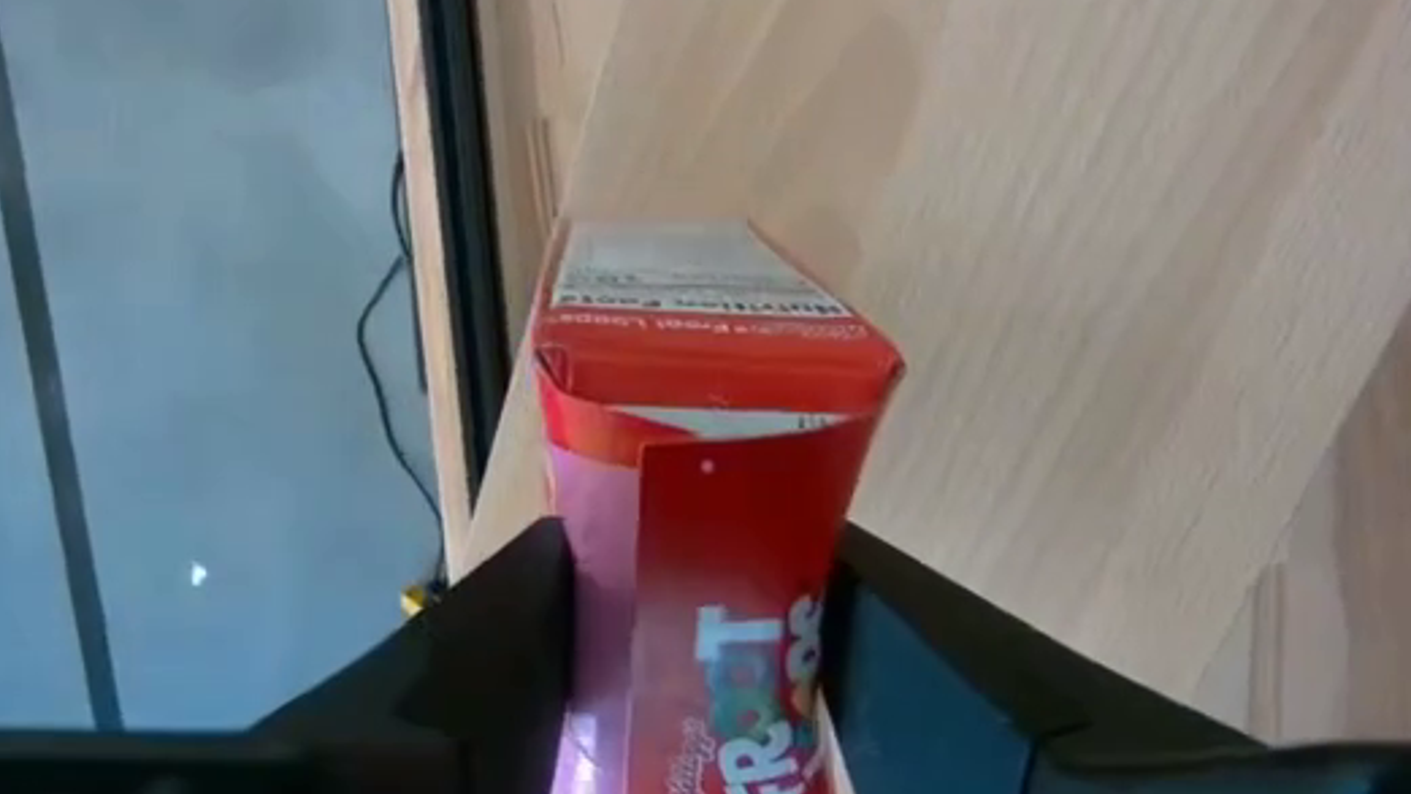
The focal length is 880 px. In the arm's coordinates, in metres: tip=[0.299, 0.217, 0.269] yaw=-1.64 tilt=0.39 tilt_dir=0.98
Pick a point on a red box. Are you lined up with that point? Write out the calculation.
Red box: pixel (705, 499)
Where the gripper would land: (704, 562)
Offset right in the image ≈ 0.007 m
Offset up in the image ≈ 0.016 m
Image right, in the arm's axes = (cos(yaw), sin(yaw)) = (cos(-1.64), sin(-1.64)) = (-0.069, -0.998)
Image up, in the arm's axes = (-sin(yaw), cos(yaw)) = (0.998, -0.069)
Move = offset right × image right + offset up × image up = 0.007 × (-0.069, -0.998) + 0.016 × (0.998, -0.069) = (0.015, -0.008) m
Goal = tip + move = (0.299, 0.217) + (0.015, -0.008) = (0.314, 0.209) m
Length of the move = √(0.015² + (-0.008)²) = 0.017 m
Lined up (within 0.02 m)? 0.017 < 0.02, so yes
